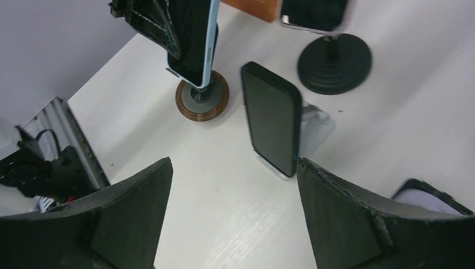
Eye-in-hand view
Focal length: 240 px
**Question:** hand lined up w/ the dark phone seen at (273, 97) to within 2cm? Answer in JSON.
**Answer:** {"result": false}

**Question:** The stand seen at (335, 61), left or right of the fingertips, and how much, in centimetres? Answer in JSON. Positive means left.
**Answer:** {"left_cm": -15.3}

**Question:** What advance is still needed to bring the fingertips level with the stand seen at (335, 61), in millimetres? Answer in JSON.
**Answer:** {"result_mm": 238}

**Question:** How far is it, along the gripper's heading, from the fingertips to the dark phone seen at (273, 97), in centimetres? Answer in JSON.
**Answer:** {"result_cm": 8.8}

